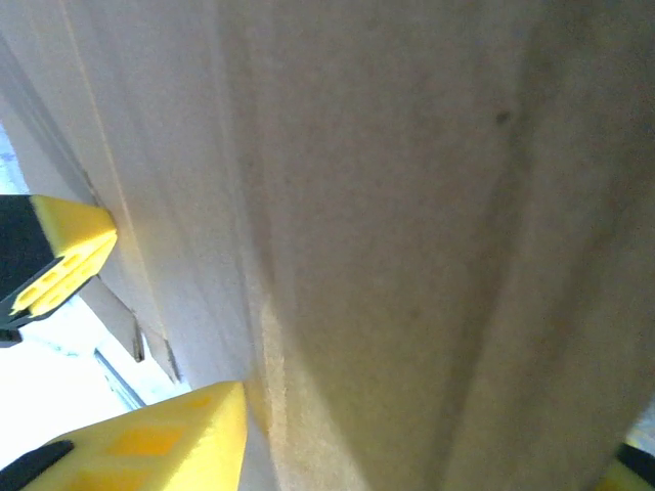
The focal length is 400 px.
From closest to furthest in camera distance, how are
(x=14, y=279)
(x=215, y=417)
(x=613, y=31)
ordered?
(x=613, y=31), (x=215, y=417), (x=14, y=279)

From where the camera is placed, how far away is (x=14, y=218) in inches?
7.56

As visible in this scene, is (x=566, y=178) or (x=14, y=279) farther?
(x=14, y=279)

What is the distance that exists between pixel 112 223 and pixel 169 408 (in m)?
0.16

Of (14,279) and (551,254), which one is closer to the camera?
(551,254)

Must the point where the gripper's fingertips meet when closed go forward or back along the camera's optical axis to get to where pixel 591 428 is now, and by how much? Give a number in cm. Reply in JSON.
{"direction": "back", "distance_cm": 3.4}

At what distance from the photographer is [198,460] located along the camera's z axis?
0.202 feet

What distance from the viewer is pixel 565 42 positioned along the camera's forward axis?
4.7 centimetres

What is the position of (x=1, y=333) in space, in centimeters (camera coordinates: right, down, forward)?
(-17.5, 4.7, 21.1)

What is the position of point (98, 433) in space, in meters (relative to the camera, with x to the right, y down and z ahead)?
(-0.039, 0.032, 0.067)

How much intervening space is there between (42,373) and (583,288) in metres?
0.72

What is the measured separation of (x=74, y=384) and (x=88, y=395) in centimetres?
3.4

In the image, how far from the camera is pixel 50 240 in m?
0.19

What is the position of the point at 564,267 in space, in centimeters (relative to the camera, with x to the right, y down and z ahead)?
(3.3, 0.3, 5.6)

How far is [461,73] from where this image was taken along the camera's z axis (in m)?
0.05

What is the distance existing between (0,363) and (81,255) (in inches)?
19.68

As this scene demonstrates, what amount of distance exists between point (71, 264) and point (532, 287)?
0.22m

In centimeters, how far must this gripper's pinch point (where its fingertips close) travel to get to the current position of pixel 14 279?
17.3

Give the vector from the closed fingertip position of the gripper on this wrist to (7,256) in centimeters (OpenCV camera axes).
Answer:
(-15.1, -3.1, 9.2)

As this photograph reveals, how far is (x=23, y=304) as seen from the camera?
194mm

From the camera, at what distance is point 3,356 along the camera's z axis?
0.55 meters

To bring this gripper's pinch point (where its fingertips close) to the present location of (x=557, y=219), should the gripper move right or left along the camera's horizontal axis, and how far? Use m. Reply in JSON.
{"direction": "right", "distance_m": 0.031}

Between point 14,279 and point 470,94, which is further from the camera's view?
point 14,279

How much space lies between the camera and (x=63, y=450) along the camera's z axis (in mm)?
62

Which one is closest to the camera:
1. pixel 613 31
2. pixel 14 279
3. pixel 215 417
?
pixel 613 31

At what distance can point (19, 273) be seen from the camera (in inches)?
7.25

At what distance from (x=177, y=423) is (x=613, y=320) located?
72 mm
